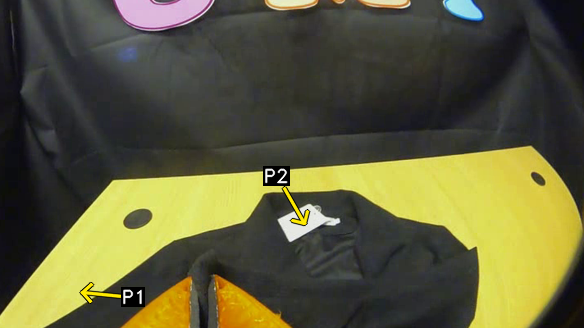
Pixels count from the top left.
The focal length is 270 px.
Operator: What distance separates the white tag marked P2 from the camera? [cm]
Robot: 36.6 centimeters
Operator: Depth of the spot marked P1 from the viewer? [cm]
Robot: 22.3 centimeters
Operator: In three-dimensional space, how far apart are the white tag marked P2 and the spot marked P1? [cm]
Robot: 31.8 centimeters
